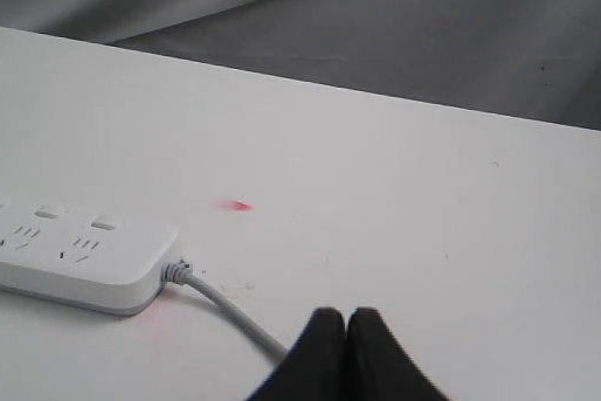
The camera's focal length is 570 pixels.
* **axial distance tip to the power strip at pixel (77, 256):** 9.2 inches
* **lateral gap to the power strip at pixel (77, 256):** 6.4 inches left
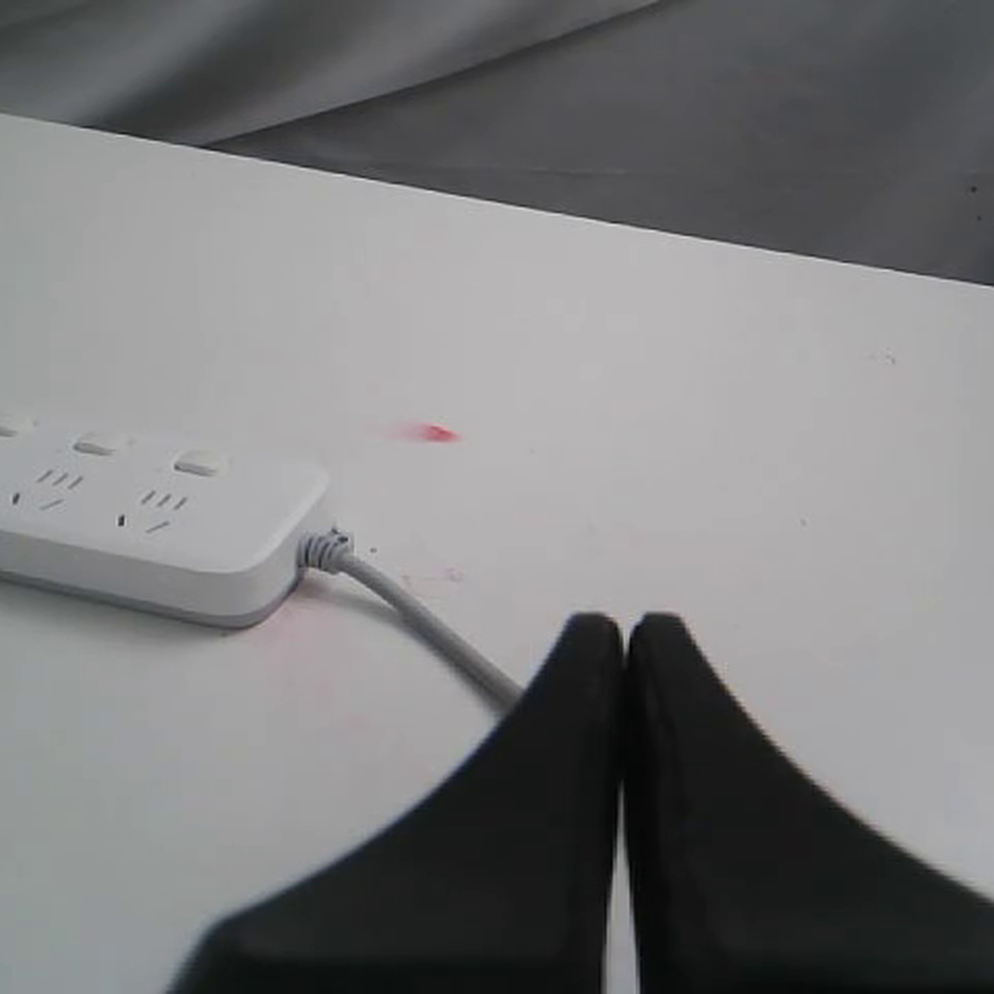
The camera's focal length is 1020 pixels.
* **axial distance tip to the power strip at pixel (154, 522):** 9.2 inches
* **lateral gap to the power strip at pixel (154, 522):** 6.3 inches left
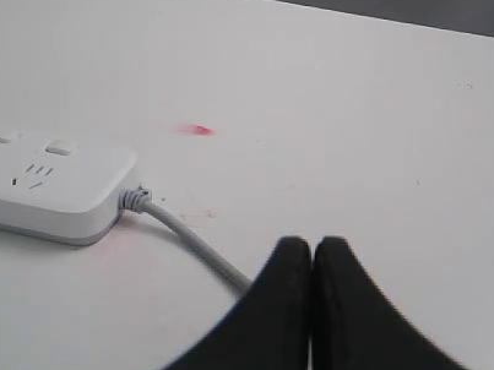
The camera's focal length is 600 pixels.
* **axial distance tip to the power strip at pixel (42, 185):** 9.1 inches
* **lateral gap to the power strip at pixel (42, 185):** 6.1 inches left
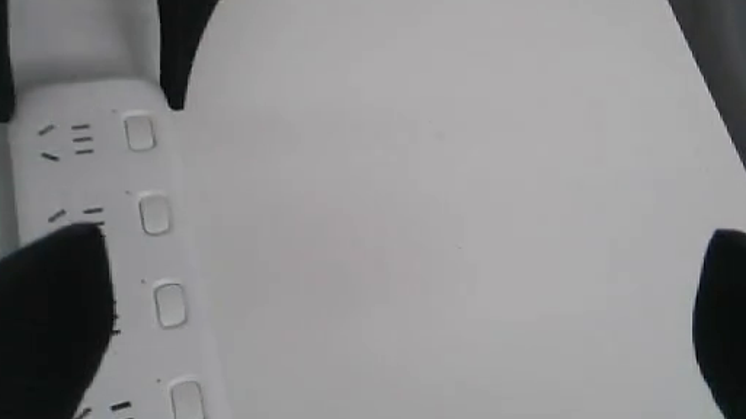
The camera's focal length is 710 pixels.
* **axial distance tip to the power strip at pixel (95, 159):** 8.2 inches
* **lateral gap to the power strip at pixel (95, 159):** 5.5 inches left
